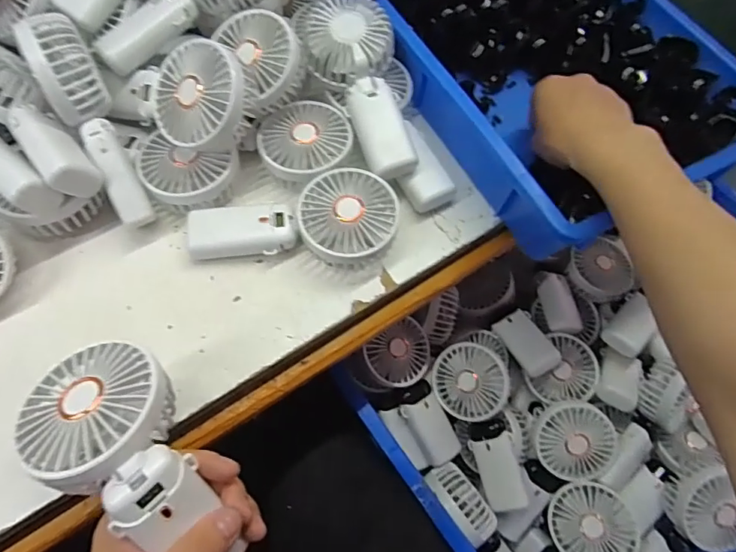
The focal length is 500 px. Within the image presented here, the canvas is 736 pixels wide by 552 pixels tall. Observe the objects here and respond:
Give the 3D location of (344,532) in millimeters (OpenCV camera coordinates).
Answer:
(-26, 258, 520)

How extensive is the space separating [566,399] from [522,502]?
0.13 metres

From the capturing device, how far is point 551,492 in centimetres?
60.3

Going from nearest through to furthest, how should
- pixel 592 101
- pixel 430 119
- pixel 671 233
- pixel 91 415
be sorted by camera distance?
pixel 91 415, pixel 671 233, pixel 592 101, pixel 430 119

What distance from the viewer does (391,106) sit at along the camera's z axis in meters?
0.45

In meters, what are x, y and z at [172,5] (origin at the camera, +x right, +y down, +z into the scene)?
(-0.173, -0.239, 0.418)

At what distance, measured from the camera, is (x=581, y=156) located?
0.39m

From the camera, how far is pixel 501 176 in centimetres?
43.5

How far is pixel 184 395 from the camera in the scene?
0.39 m

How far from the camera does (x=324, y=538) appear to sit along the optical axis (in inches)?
20.69

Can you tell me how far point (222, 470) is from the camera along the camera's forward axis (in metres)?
0.29

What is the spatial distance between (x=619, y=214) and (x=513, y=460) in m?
0.33

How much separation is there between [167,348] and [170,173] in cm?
14.9

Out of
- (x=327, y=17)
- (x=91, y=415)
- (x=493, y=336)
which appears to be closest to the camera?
(x=91, y=415)

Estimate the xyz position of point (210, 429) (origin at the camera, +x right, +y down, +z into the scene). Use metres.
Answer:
(-0.127, 0.123, 0.402)

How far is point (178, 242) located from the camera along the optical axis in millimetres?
438

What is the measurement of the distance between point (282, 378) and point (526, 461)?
0.35 meters

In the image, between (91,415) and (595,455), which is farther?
(595,455)

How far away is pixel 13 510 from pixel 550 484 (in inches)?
20.93

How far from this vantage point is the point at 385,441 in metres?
0.57

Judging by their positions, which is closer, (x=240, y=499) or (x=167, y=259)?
(x=240, y=499)

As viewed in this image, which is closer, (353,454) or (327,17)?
(327,17)

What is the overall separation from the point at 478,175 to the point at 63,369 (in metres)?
0.38
